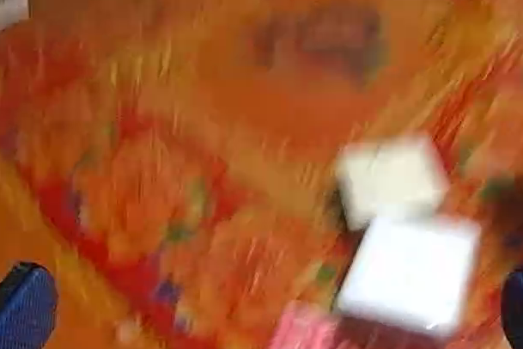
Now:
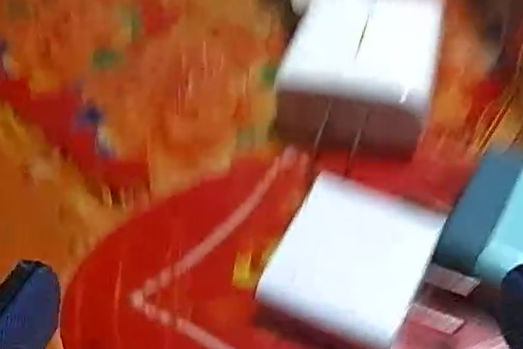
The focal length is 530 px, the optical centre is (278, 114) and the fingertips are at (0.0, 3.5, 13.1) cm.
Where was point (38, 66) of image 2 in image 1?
[114, 228]
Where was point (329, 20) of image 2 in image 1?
[383, 251]
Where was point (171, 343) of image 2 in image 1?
out of view
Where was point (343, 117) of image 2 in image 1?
[389, 334]
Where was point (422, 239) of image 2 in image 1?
out of view
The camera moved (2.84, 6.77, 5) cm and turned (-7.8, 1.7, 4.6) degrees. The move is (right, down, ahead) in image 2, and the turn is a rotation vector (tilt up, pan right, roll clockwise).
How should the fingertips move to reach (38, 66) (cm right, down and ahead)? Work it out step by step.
Same point in image 1: (114, 228)
Lens distortion: too large to triangulate
Estimated depth ≈ 29.5 cm
Right of the camera ≈ -14.5 cm
Down from the camera ≈ -2.9 cm
Offset = (right, down, depth) − fingertips = (-14.5, -2.9, 29.5) − (0.0, 3.5, 13.1) = (-14.5, -6.4, 16.4) cm
Is that point where the fingertips would close? no
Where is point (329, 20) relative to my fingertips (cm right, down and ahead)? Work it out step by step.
Same point in image 1: (383, 251)
Lens distortion: small
Without the rotation = (383, 251) rotated by (7.8, -1.7, -4.6) degrees = (372, 168)
Parallax in y = 168 − 20 = 148 px
Pixels from centre = 168 − 114 = 54 px
Depth = (focal length × move down − pixels from centre × move ahead) / parallax = (530 × 6.77 − 54 × 5) / 148 = (3588.1 − 270) / 148 = 3318.1 / 148 = 22.4 cm
Right of the camera = (x − centre x) × depth / focal length = (329 − 278) × 22.4 / 530 = 2.2 cm
Down from the camera = (y − centre y) × depth / focal length = (20 − 114) × 22.4 / 530 = -4.0 cm
Offset = (right, down, depth) − fingertips = (2.2, -4.0, 22.4) − (0.0, 3.5, 13.1) = (2.2, -7.5, 9.3) cm
Is that point where the fingertips would close? no
